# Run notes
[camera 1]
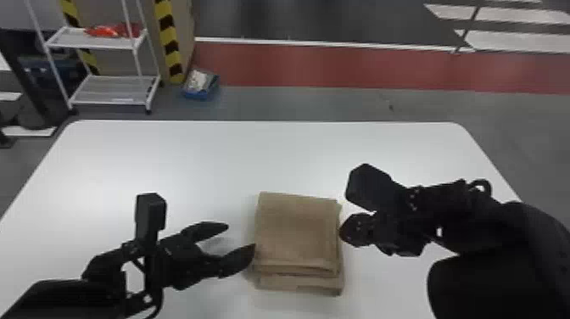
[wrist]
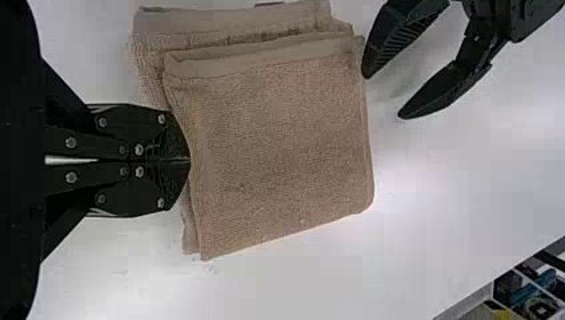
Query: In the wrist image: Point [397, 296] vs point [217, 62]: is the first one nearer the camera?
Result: no
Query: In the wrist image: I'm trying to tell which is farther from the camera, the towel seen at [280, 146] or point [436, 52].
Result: point [436, 52]
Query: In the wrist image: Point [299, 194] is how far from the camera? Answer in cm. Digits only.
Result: 26.4
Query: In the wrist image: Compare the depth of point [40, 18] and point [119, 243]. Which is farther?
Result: point [119, 243]
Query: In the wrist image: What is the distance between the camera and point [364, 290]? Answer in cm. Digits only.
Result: 40.3
